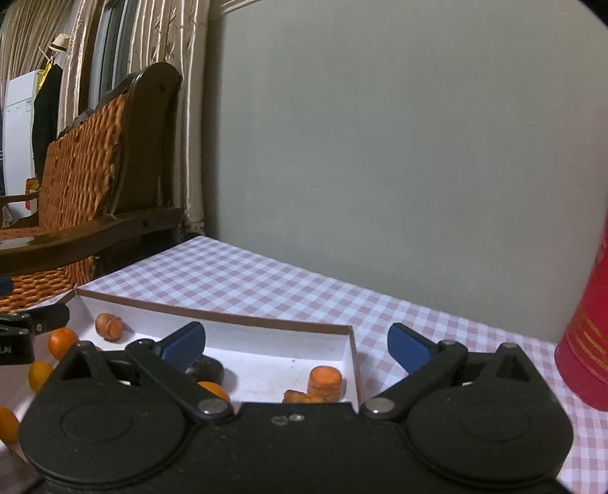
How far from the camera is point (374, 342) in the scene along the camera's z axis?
0.978 feet

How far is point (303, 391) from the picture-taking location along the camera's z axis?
22.1cm

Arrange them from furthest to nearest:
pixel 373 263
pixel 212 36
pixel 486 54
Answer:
pixel 212 36 > pixel 373 263 > pixel 486 54

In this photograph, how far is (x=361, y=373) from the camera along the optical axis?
9.99 inches

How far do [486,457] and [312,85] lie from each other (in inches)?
19.19

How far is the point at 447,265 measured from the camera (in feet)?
1.20

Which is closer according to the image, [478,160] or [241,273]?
[478,160]

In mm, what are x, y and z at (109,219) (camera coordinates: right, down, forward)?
(-364, -72, 454)

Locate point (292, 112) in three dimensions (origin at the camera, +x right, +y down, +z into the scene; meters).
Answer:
(-0.008, -0.248, 0.438)

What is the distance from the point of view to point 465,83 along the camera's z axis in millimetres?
273

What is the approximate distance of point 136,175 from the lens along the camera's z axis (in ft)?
1.65

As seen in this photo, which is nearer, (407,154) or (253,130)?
(407,154)

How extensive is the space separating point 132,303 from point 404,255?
0.37m

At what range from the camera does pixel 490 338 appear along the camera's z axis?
0.29 meters

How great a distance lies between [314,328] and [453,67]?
378 millimetres

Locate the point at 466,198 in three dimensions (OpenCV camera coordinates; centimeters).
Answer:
(22.8, -7.8, 32.4)

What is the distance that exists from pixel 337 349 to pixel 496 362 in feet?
0.63

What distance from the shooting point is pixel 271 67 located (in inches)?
17.02

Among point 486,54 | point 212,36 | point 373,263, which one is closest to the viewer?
point 486,54

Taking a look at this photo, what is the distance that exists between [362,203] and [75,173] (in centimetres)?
81.9

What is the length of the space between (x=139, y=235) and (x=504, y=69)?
2.207 feet

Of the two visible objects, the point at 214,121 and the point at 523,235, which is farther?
the point at 214,121

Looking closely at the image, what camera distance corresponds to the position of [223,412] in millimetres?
54
